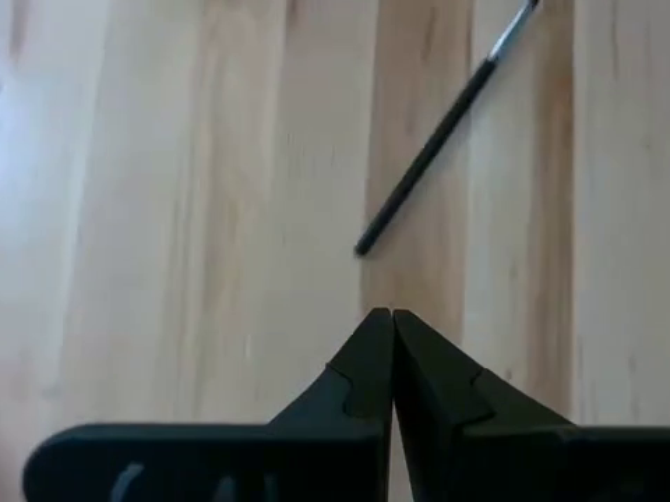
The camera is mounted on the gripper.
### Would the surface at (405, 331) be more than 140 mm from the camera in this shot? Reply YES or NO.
NO

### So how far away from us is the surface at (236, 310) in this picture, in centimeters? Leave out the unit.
20.0

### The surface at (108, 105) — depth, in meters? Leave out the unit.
0.224

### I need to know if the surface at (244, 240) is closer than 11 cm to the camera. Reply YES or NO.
NO

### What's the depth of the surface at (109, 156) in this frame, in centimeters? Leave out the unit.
22.0

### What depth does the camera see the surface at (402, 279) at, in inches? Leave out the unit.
7.5

